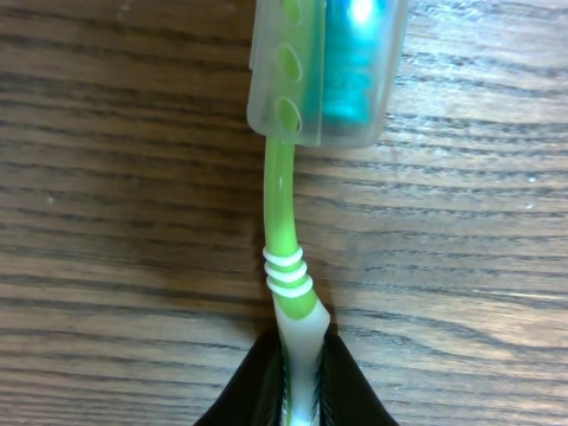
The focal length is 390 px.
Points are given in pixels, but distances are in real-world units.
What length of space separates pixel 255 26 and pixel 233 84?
0.037 ft

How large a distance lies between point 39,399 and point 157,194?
7.2 cm

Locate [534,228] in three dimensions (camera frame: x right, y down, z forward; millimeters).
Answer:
(56, 4, 83)

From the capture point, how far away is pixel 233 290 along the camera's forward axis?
0.092 meters

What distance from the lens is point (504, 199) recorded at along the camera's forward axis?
0.081 m

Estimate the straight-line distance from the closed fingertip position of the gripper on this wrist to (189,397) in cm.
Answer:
3.4

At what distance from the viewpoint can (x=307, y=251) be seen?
0.088 m

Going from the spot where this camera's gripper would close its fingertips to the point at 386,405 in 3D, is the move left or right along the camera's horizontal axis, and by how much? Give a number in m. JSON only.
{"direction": "right", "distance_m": 0.025}

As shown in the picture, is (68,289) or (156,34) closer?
(156,34)

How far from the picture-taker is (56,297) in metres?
0.096

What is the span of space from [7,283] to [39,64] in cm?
5.3

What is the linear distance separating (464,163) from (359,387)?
5.0cm

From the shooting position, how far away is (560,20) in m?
0.069

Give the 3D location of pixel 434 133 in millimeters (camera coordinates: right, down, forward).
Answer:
(31, -16, 77)

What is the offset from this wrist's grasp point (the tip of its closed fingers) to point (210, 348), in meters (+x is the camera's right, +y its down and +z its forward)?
(-0.022, 0.000, 0.003)

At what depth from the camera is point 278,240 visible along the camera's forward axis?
0.082m

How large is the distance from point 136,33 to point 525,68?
0.247ft

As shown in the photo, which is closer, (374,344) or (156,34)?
(156,34)

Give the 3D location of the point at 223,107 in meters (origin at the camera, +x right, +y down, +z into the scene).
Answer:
(-0.012, -0.021, 0.077)

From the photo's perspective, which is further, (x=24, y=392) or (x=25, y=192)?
(x=24, y=392)

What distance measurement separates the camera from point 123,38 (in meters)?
0.074

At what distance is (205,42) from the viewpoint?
0.074 m

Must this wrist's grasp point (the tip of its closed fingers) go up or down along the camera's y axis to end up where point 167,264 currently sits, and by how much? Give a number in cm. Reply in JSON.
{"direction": "up", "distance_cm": 2.2}

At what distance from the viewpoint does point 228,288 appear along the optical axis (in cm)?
9.2

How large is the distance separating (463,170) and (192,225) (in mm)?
60
